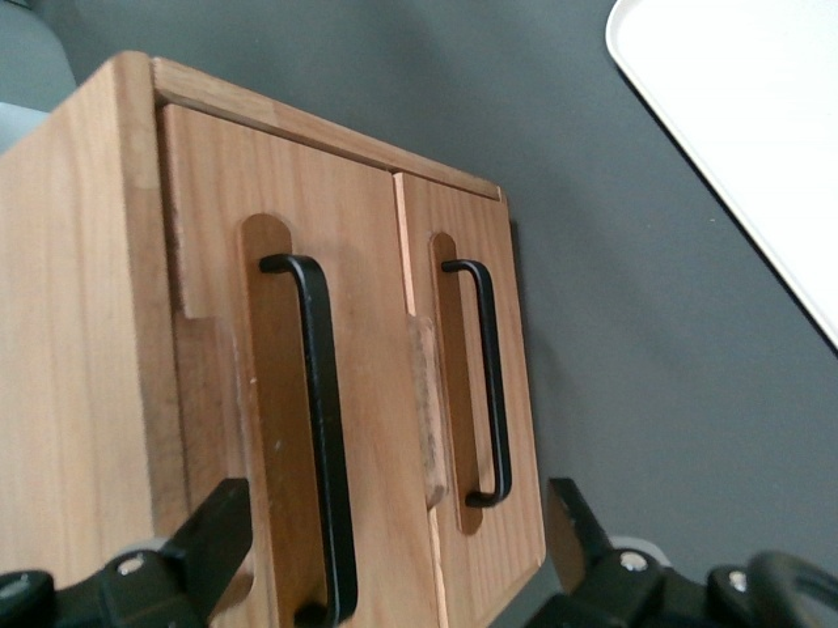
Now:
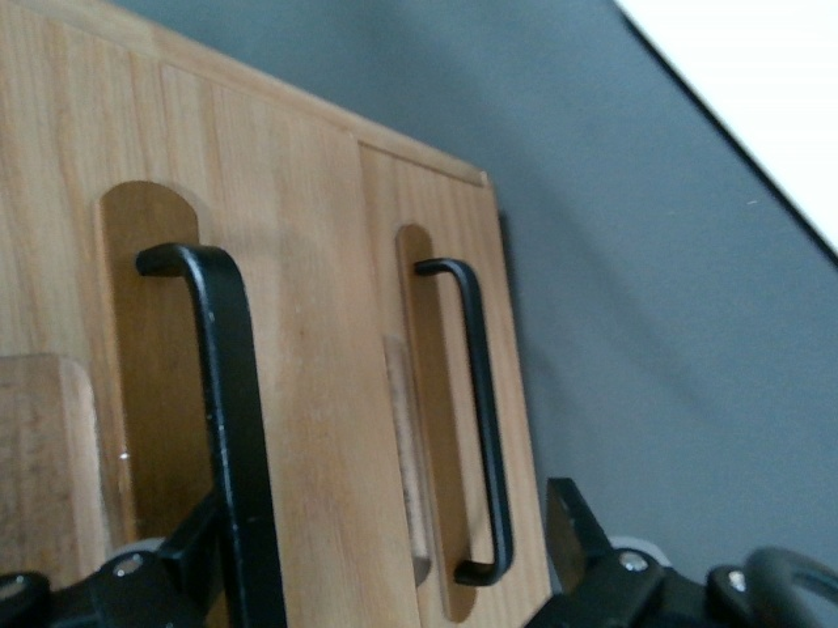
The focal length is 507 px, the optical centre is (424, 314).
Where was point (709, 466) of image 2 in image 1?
[672, 433]
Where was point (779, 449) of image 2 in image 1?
[726, 420]
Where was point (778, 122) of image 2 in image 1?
[735, 158]
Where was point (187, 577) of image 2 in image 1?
on the gripper
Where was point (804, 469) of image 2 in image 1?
[744, 436]
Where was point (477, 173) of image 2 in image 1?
[493, 188]
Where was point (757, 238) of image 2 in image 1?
[716, 251]
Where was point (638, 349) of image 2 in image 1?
[619, 338]
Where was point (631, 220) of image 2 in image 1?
[618, 232]
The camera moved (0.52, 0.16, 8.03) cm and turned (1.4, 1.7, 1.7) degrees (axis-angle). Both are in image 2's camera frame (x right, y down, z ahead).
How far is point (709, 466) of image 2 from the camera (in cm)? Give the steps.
Same point in image 1: (672, 433)
Lens distortion: small
Without the rotation = (672, 433) rotated by (-1.4, -1.7, -1.7) degrees = (659, 437)
Parallax in x = 659 - 709 = -50 px
Pixels from centre = 659 - 424 = 235 px
Depth = (focal length × move right - pixels from centre × move ahead) / parallax = (507 × 0.52 - 235 × 8.03) / (-50) = (263.64 - 1887.05) / (-50) = -1623.41 / (-50) = 32.5 cm
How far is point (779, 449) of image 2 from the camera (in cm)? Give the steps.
Same point in image 1: (726, 420)
Lens distortion: small
Without the rotation = (726, 420) rotated by (-1.4, -1.7, -1.7) degrees = (711, 422)
Parallax in x = 711 - 779 = -68 px
Pixels from centre = 711 - 424 = 287 px
Depth = (focal length × move right - pixels from centre × move ahead) / parallax = (507 × 0.52 - 287 × 8.03) / (-68) = (263.64 - 2304.61) / (-68) = -2040.97 / (-68) = 30.0 cm
